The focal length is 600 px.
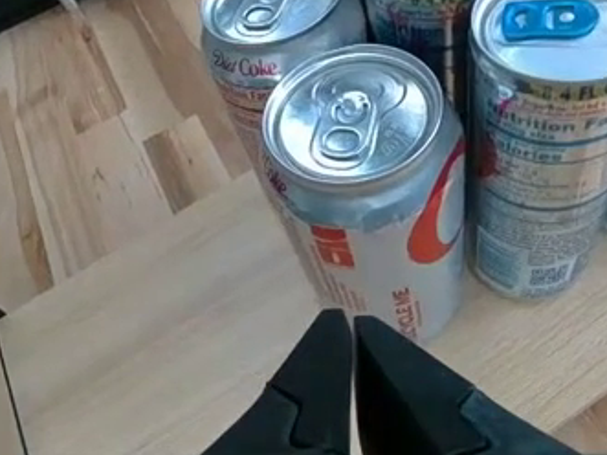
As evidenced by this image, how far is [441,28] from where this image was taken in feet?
0.624

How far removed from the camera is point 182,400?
0.272 metres

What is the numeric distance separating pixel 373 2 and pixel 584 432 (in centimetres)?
20.9

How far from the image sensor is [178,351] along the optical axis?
0.286 m

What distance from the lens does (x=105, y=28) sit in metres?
0.521

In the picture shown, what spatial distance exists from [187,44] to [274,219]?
0.234m

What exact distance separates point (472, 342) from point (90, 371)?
7.15 inches

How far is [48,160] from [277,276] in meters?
0.245

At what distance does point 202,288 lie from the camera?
0.302m

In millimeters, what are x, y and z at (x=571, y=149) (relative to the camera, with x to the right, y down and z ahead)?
(78, -23, 174)

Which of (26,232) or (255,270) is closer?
(255,270)

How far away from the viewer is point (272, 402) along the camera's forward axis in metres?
0.070

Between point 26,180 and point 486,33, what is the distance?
37.5 cm

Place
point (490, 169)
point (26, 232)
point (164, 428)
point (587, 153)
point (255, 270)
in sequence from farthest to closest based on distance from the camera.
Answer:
point (26, 232), point (255, 270), point (164, 428), point (490, 169), point (587, 153)

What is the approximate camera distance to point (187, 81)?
45.8cm

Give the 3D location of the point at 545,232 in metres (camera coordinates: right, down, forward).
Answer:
(0.087, 0.002, 0.213)

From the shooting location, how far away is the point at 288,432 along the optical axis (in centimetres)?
6.3

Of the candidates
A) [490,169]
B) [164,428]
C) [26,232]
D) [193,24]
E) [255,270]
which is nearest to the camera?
[490,169]

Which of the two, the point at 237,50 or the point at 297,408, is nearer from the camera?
the point at 297,408

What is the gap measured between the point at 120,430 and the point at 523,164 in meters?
0.208

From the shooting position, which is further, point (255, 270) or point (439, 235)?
point (255, 270)

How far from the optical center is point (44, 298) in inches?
12.62

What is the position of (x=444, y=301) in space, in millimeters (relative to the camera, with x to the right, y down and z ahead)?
(57, 30, 240)
